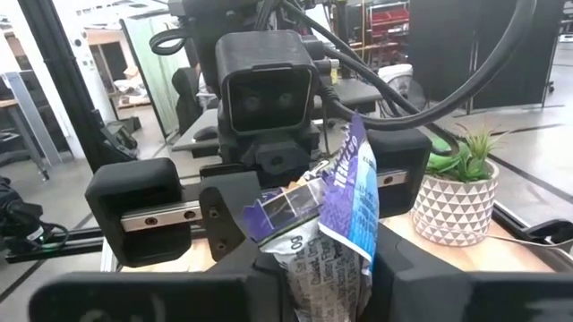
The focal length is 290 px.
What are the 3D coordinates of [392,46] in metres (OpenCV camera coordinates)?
(1.502, -1.652, 4.099)

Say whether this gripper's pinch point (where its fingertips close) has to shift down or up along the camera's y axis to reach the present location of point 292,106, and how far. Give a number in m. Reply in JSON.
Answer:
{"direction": "up", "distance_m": 0.049}

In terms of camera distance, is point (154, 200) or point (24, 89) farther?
point (24, 89)

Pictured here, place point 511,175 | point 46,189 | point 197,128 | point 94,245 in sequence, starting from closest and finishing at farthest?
point 94,245, point 197,128, point 511,175, point 46,189

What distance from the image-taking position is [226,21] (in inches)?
7.28

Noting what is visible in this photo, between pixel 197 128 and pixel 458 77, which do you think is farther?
pixel 458 77

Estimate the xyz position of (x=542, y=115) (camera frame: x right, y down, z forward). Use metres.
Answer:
(3.167, -0.573, 3.556)

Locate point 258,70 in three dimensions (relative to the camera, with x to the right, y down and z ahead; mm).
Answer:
(-14, -44, 140)

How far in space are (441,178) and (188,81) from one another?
10.774 feet

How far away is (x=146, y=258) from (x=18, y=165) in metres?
5.562

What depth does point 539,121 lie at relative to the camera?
3.429 metres

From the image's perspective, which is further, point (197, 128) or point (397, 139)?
point (197, 128)

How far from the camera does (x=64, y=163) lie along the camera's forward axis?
13.169ft

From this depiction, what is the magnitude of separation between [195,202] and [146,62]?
4.074 metres

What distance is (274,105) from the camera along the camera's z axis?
158mm

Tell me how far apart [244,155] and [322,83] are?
0.060 m

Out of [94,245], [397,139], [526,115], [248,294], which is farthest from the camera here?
[526,115]

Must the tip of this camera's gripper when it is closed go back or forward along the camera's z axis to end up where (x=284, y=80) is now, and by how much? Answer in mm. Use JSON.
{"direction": "forward", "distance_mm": 37}

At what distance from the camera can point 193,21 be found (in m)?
0.184

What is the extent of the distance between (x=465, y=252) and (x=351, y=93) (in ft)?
2.458

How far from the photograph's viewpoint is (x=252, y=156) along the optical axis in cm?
16.4

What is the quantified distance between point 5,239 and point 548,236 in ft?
3.310

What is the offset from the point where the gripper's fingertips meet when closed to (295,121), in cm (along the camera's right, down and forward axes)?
(-0.6, -4.2, 6.0)

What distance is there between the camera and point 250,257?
6.4 centimetres

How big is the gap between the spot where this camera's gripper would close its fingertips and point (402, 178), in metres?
0.096

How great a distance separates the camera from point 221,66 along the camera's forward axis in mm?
147

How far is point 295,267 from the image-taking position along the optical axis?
6.7 centimetres
